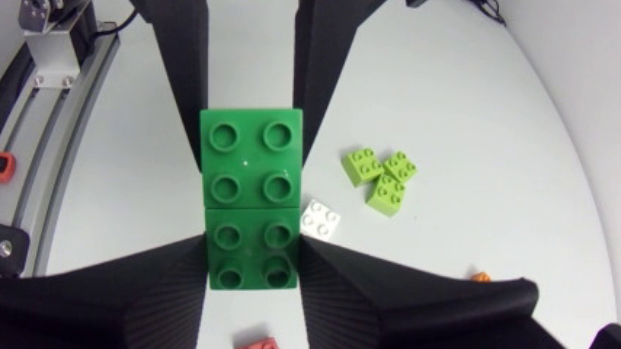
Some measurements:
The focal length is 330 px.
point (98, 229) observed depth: 10 in.
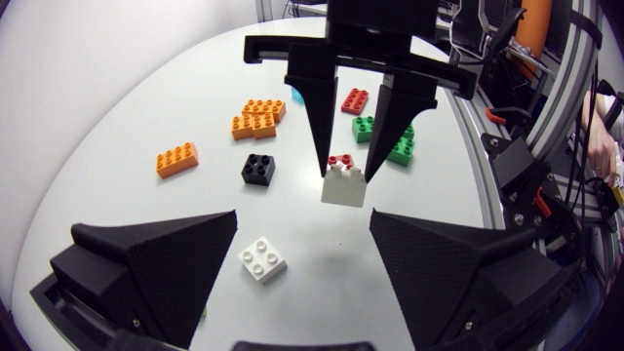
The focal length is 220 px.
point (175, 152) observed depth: 11 in.
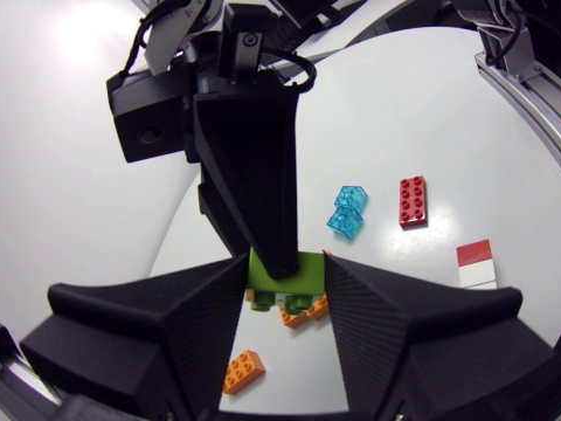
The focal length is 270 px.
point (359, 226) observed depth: 13 in.
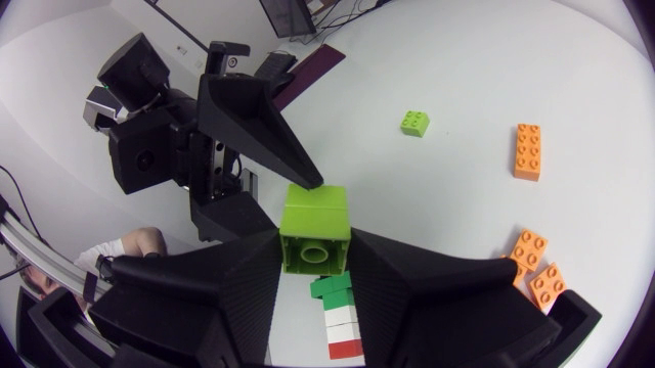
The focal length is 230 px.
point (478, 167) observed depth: 9 in.
